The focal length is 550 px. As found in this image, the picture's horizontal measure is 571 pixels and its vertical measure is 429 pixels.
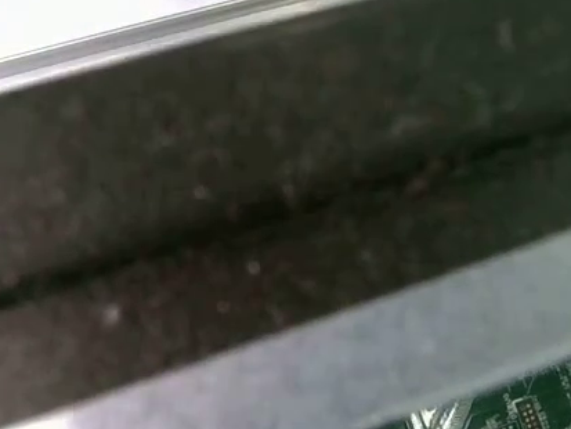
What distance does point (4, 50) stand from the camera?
19.5cm

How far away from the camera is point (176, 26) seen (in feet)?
0.681

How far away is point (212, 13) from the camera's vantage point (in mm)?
210

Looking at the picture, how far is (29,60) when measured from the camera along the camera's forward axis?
195 millimetres

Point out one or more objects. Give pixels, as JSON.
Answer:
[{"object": "dull grey metal wall", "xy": [224, 234]}]

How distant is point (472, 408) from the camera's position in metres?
0.176

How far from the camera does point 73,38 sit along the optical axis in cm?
20.0

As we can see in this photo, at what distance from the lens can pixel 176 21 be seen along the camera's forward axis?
20.8 cm

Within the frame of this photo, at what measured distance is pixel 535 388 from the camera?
18.0 centimetres
